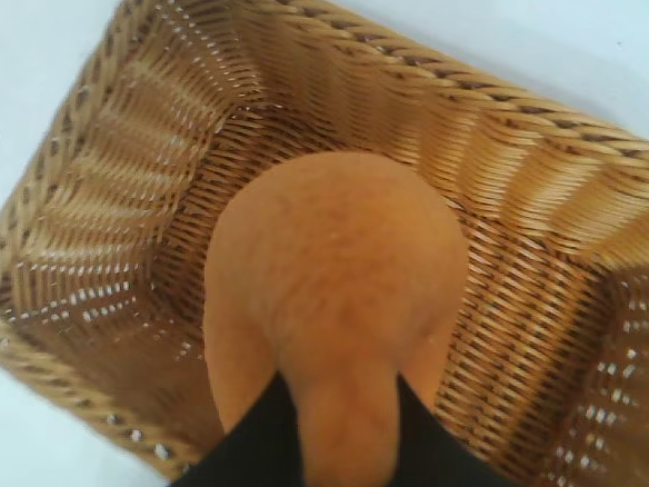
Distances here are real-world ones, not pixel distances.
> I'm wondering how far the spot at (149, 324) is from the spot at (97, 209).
Around 6.2 cm
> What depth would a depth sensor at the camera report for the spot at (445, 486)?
Around 7.0 cm
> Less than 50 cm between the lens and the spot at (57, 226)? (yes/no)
Yes
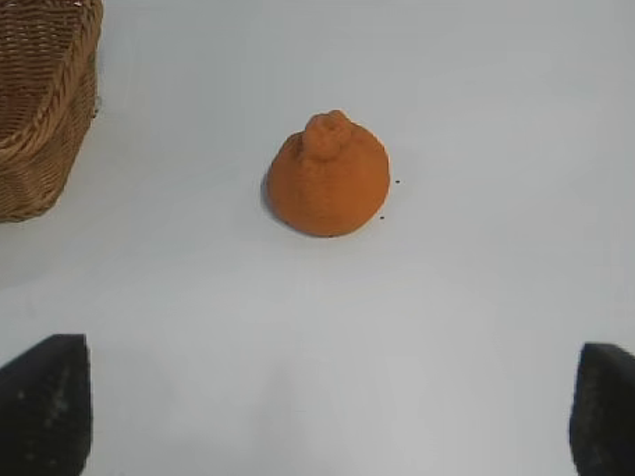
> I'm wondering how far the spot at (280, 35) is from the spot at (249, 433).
Around 37.7 cm
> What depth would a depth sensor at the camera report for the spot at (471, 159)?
Around 51.6 cm
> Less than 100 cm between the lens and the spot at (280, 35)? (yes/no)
Yes
